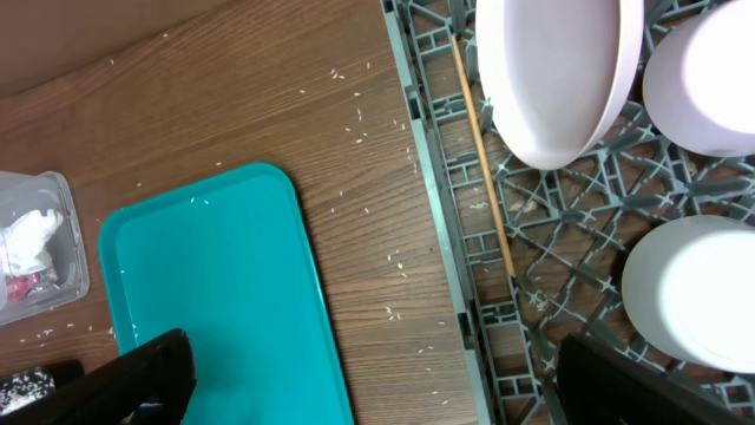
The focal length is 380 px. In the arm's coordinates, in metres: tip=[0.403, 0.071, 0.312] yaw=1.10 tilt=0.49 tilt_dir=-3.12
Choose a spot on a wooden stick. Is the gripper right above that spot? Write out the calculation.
Wooden stick: pixel (457, 54)
Where the gripper would land: (442, 256)
Error right in the image ≈ 0.007 m
Error up in the image ≈ 0.191 m
Image right, in the arm's axes = (cos(yaw), sin(yaw)) = (cos(1.10), sin(1.10)) = (0.454, 0.891)
Image up, in the arm's axes = (-sin(yaw), cos(yaw)) = (-0.891, 0.454)
Move = error right × image right + error up × image up = 0.007 × (0.454, 0.891) + 0.191 × (-0.891, 0.454) = (-0.167, 0.093) m
New position = tip + move = (0.403, 0.071) + (-0.167, 0.093) = (0.236, 0.164) m
Length of the move = √((-0.167)² + 0.093²) = 0.191 m
Lined up (within 0.02 m)? 0.191 ≥ 0.02, so no
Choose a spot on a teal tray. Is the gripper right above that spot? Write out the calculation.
Teal tray: pixel (208, 261)
Where the gripper would land: (442, 256)
Error right in the image ≈ -0.300 m
Error up in the image ≈ -0.028 m
Image right, in the arm's axes = (cos(yaw), sin(yaw)) = (cos(1.10), sin(1.10)) = (0.454, 0.891)
Image up, in the arm's axes = (-sin(yaw), cos(yaw)) = (-0.891, 0.454)
Move = error right × image right + error up × image up = -0.300 × (0.454, 0.891) + (-0.028) × (-0.891, 0.454) = (-0.111, -0.280) m
New position = tip + move = (0.403, 0.071) + (-0.111, -0.280) = (0.292, -0.209) m
Length of the move = √((-0.111)² + (-0.280)²) = 0.301 m
Lined up (within 0.02 m)? 0.301 ≥ 0.02, so no
